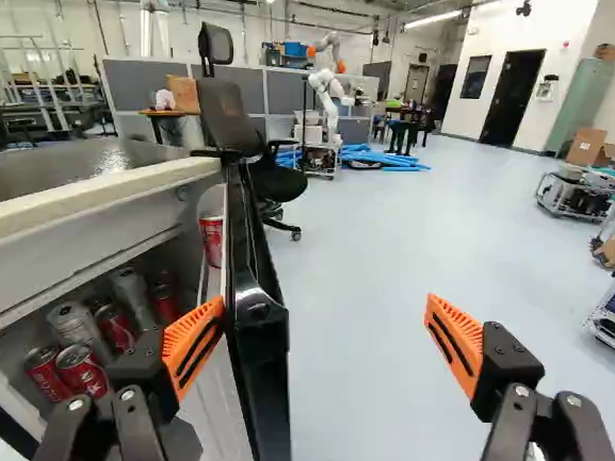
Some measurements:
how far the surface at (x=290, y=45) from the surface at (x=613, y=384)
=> 837 cm.
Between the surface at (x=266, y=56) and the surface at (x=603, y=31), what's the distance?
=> 665 cm.
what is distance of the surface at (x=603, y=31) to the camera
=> 450 cm.
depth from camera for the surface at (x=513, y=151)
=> 600 cm.
